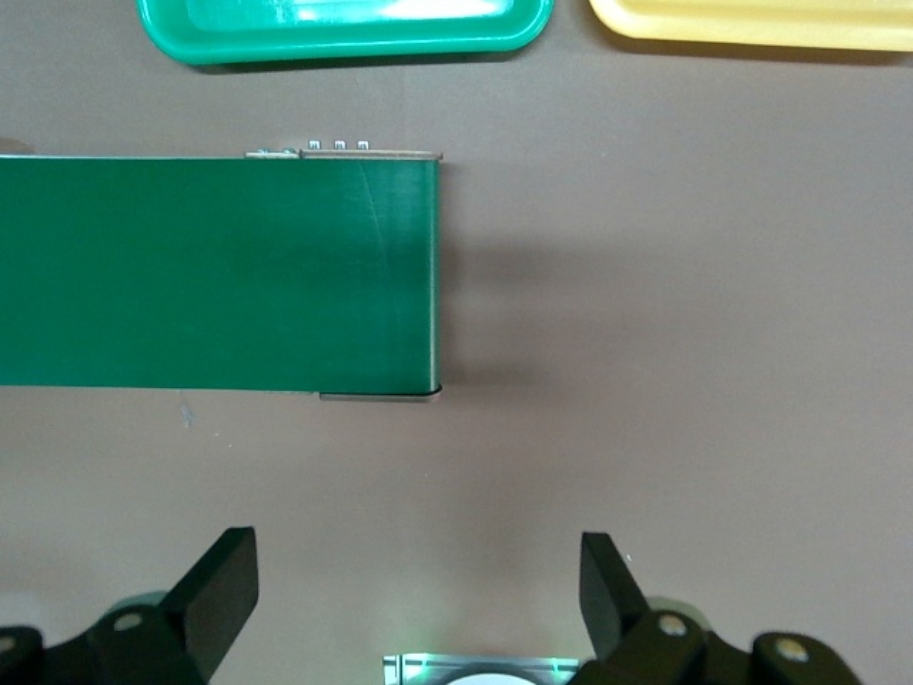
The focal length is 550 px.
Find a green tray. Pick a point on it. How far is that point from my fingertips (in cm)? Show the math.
Where the fingertips would meet: at (423, 545), depth ≈ 16.4 cm
Green tray: at (201, 32), depth ≈ 35.4 cm
Forward = object depth - fingertip depth = 35.4 - 16.4 = 19.0 cm
Right of the fingertips ≈ -15.7 cm
Down from the fingertips ≈ -26.2 cm
Total distance = √(forward² + right² + down²) = √(19.0² + (-15.7)² + (-26.2)²) = 36.0 cm
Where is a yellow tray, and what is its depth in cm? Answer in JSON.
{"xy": [860, 24], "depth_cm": 33.4}
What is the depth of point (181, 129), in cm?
38.0
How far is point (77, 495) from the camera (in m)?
0.490
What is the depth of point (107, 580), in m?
0.524
